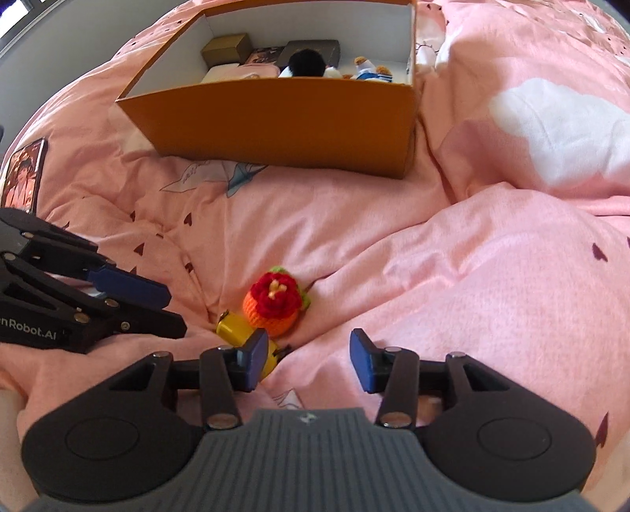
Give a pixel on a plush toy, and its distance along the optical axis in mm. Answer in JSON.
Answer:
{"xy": [305, 63], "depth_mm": 221}

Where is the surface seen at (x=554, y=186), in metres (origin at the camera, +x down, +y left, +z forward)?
(-0.062, -0.192, 0.167)

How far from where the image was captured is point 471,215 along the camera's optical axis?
19.4 centimetres

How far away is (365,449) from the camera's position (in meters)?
0.046

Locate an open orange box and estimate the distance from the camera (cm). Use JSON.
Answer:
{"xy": [284, 118], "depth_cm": 22.6}

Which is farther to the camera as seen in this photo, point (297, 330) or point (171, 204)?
point (171, 204)

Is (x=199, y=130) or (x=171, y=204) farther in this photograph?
(x=171, y=204)

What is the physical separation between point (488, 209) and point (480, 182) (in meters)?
0.052

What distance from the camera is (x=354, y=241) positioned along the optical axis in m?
0.229

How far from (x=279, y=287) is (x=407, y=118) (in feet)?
0.508

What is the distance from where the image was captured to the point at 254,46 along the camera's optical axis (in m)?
0.349

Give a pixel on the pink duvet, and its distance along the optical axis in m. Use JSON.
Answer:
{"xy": [492, 276], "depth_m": 0.131}

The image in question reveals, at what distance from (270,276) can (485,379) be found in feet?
0.509

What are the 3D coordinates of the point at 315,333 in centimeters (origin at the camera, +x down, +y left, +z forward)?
(4.9, -0.3, 20.9)

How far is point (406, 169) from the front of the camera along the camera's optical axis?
0.251m

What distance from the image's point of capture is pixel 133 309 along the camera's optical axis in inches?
5.04

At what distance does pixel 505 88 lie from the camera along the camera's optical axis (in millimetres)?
186

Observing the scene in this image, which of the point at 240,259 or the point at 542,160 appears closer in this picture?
the point at 542,160

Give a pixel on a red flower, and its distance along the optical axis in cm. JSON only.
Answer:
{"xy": [274, 305], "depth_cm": 19.4}

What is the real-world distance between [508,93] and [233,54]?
0.344m

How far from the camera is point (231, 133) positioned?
0.261 meters
